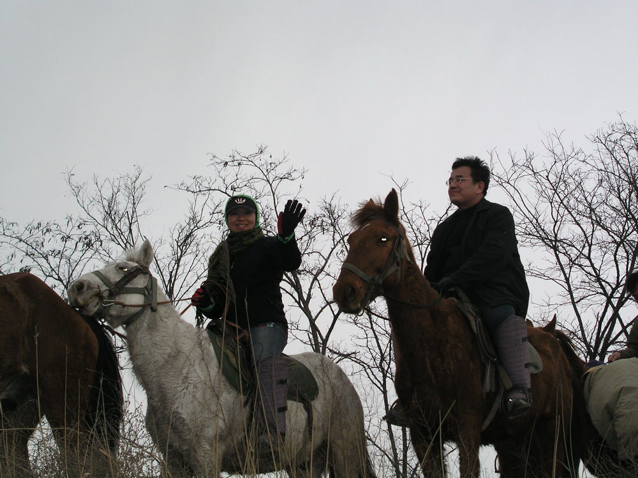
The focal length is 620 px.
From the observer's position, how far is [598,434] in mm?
6070

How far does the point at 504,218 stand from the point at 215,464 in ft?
11.0

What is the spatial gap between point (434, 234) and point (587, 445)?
259cm

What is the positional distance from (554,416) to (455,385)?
1.54 metres

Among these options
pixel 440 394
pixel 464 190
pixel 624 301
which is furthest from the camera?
pixel 624 301

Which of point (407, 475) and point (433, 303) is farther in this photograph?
point (407, 475)

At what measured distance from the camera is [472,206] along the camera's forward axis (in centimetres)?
619

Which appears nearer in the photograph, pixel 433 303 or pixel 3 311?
pixel 433 303

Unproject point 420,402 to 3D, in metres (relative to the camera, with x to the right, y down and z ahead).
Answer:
(0.83, 1.34, 5.06)

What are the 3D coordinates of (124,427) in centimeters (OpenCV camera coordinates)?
(-148, 144, 470)

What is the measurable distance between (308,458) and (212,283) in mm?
1984

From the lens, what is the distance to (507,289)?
5.62m

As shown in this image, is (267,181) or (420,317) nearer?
(420,317)

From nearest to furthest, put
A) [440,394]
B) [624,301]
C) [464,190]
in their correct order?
[440,394] → [464,190] → [624,301]

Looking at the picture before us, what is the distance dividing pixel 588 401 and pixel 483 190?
2334 mm

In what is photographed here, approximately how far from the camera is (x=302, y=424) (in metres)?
6.05

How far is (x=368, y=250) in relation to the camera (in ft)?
16.9

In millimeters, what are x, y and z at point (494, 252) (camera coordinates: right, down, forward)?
(1551, 121, 5480)

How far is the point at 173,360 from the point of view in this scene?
213 inches

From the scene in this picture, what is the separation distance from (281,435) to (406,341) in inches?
53.4

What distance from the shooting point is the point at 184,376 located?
17.5 feet

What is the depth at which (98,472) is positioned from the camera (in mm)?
4422

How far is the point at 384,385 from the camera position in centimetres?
1296
